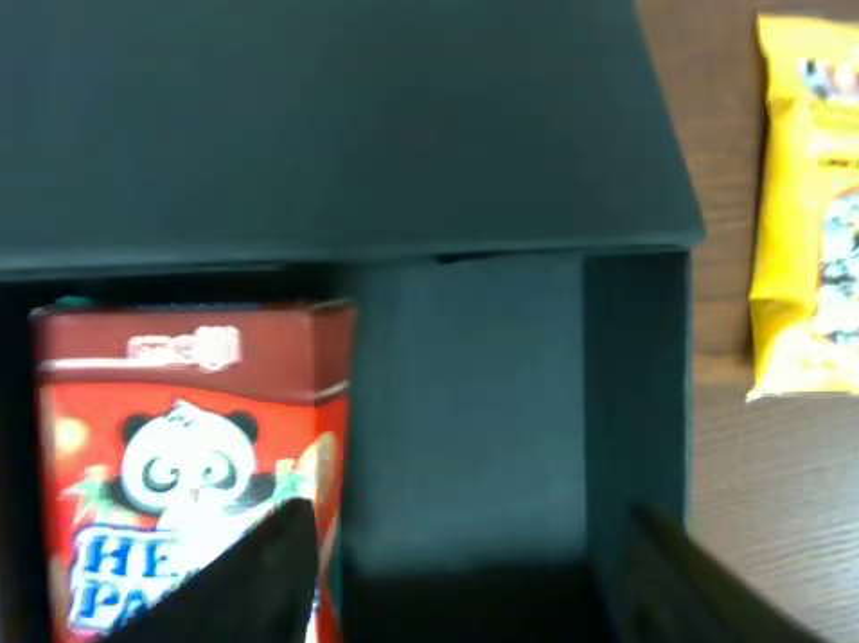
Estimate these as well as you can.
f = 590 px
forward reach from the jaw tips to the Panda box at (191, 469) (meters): 0.040
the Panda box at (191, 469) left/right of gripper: left
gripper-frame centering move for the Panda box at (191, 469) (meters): left 0.065, then down 0.022
